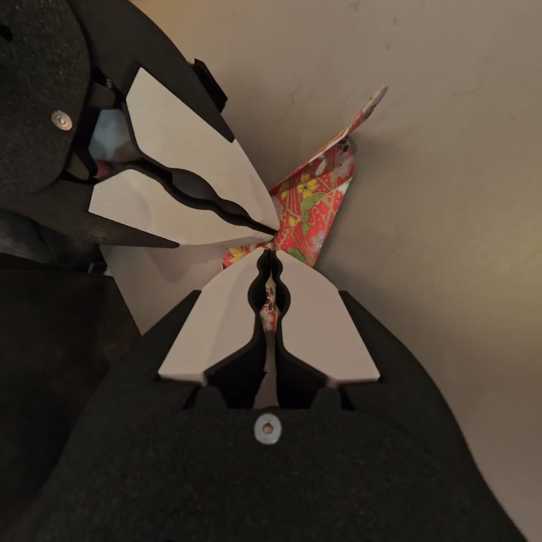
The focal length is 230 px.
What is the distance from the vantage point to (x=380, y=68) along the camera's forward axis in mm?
122

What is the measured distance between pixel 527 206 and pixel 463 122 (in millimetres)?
46

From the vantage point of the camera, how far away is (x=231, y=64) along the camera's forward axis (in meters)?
0.170

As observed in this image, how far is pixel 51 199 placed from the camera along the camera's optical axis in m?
0.096

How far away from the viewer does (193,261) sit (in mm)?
181

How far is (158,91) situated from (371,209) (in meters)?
0.110

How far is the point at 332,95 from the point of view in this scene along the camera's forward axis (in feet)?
0.439

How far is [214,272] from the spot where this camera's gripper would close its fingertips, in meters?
0.052

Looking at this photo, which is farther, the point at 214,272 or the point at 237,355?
the point at 214,272

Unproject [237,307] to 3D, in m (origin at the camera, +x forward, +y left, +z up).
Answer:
(0.086, 0.013, -0.014)

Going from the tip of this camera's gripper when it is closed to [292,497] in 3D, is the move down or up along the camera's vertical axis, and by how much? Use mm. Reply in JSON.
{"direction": "down", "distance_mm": 51}

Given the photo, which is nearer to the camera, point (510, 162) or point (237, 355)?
point (237, 355)

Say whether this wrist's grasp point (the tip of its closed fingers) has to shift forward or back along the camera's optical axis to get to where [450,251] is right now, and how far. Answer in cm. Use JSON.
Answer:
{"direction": "back", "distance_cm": 3.7}

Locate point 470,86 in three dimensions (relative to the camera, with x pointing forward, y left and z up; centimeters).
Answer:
(10.4, -9.1, 8.5)

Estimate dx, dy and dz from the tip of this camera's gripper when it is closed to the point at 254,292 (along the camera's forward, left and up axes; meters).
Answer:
(-0.048, 0.006, -0.020)

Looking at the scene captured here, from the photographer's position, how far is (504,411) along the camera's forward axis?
0.095 meters

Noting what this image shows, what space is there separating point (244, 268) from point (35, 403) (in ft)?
0.783

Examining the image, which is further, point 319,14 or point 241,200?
point 319,14

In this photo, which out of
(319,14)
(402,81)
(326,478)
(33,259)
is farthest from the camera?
(33,259)

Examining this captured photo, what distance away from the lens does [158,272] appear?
0.655ft

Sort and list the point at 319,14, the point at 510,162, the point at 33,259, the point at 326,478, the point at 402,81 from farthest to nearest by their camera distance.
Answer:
1. the point at 33,259
2. the point at 319,14
3. the point at 402,81
4. the point at 510,162
5. the point at 326,478

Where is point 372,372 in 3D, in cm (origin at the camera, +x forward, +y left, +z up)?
(6.5, -2.9, -2.9)

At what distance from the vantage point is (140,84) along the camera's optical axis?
86 mm

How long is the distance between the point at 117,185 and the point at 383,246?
0.427 ft

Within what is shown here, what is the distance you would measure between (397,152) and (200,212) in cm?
10.6

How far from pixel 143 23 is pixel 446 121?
132 millimetres

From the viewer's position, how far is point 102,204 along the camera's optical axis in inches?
4.00
